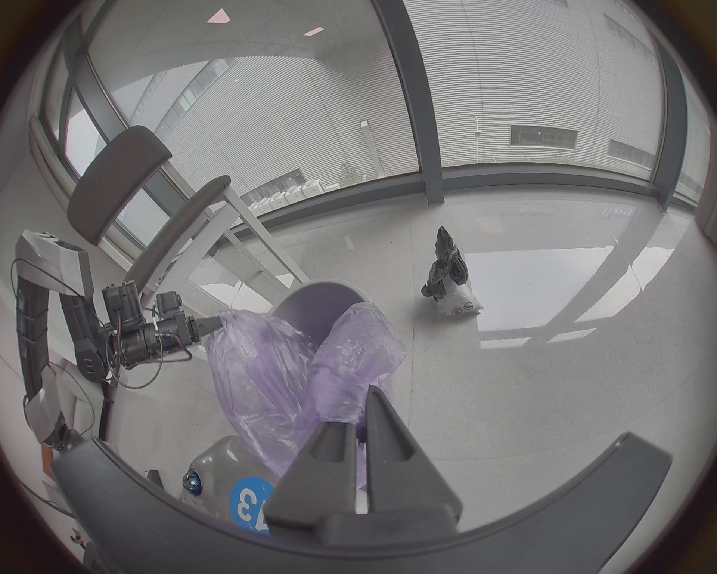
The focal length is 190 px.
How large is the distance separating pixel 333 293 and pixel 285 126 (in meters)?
0.751

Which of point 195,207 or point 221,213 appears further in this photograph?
point 221,213

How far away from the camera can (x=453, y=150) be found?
0.597 m

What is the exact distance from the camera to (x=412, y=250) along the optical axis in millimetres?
577

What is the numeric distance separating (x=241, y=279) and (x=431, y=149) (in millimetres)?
927

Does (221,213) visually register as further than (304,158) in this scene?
No

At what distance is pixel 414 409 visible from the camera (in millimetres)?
366

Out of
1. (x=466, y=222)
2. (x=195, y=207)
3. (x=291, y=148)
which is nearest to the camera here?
(x=195, y=207)

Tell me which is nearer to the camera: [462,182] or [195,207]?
[195,207]

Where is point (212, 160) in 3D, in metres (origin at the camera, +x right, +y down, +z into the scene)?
(-0.733, -0.640, 0.739)

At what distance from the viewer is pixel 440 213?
618mm

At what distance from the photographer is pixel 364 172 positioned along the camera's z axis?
75.2 cm

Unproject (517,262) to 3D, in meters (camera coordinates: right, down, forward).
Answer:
(0.438, -0.068, 0.436)

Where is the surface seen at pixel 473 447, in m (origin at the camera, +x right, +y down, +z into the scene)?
(0.234, 0.320, 0.282)

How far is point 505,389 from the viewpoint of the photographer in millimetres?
316

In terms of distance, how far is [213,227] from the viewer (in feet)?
1.113

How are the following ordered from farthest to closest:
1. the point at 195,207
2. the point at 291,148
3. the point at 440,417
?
the point at 291,148 > the point at 440,417 > the point at 195,207

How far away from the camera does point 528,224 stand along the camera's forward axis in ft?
1.548

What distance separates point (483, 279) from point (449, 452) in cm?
41.3

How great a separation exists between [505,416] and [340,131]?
990mm

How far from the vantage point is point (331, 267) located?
0.662 meters

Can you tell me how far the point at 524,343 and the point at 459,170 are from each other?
64.6cm

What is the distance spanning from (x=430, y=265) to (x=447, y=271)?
0.157 m
